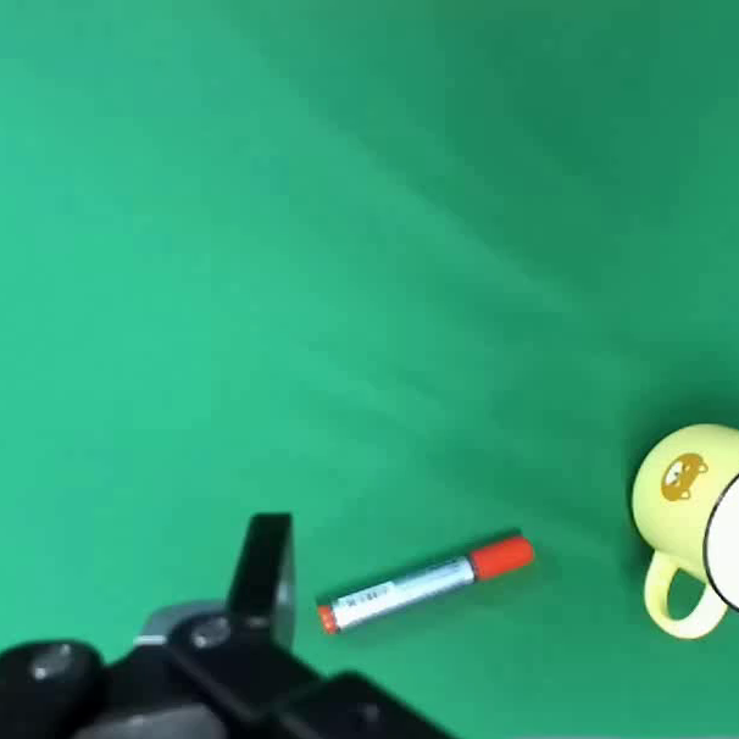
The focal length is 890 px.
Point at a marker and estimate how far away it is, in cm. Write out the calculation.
Pixel: (505, 556)
Edge pixels: (322, 620), (531, 546)
Size in pixels = √((531 − 322)² + (620 − 546)²) = 222 px
True size ≈ 12.7 cm
Depth = focal length × true size / size in pixels = 890 × 12.7 / 222 = 50.9 cm
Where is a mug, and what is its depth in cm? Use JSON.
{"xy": [722, 483], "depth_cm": 46.6}
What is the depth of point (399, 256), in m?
0.465
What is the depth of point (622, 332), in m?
0.510
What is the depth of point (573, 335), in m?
0.502
